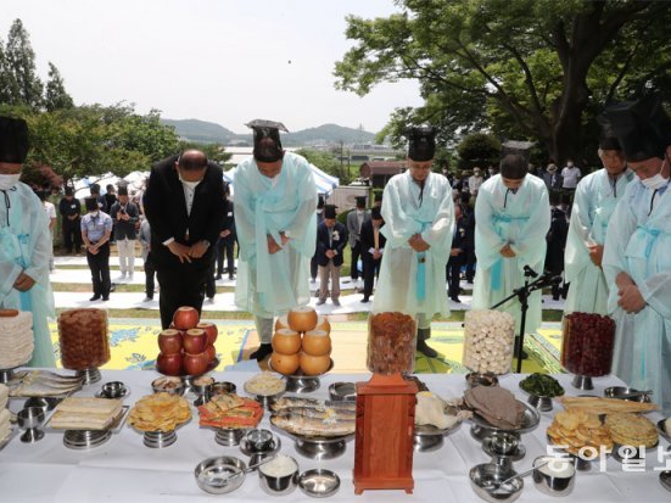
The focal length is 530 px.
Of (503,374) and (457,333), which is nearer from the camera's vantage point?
(503,374)

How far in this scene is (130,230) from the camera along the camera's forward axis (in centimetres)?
989

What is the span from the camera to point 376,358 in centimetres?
268

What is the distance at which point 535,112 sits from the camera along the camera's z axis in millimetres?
22354

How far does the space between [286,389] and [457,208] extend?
22.2ft

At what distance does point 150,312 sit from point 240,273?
129 inches

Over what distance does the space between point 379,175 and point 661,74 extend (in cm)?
2073

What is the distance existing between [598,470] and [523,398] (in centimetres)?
64

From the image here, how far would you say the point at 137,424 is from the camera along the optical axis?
7.31 ft

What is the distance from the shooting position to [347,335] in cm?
658

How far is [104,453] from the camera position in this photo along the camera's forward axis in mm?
2129

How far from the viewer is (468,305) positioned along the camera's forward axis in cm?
844

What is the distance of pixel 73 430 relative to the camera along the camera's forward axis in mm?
2189

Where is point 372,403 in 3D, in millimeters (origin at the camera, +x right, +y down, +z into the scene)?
(136, 571, 1981)

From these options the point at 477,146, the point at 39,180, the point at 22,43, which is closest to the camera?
the point at 39,180

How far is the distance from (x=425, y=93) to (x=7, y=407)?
27.9 metres

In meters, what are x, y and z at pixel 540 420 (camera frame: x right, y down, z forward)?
(0.94, 0.78, 2.45)

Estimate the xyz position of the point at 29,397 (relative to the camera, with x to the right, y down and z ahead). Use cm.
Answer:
(-149, 71, 251)

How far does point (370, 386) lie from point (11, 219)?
3.13 m

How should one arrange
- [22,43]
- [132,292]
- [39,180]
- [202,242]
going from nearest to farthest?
[202,242], [132,292], [39,180], [22,43]

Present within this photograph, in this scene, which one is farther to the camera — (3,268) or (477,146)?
(477,146)

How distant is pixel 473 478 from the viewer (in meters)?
2.01

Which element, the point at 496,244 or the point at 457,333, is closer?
the point at 496,244
